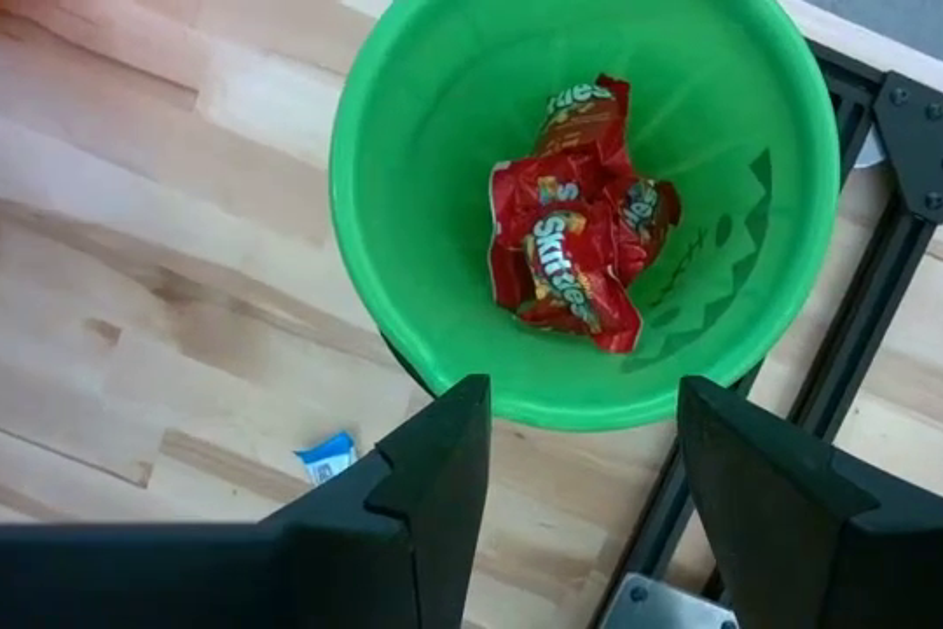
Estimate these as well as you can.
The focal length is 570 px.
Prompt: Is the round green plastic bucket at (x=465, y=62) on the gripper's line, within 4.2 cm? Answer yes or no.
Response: no

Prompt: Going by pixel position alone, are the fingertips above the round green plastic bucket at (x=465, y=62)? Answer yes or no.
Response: no

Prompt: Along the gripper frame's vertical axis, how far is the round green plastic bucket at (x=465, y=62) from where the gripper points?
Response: 6.8 cm up

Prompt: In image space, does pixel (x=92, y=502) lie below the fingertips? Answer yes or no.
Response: yes

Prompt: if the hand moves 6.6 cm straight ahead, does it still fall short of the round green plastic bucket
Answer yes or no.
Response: yes

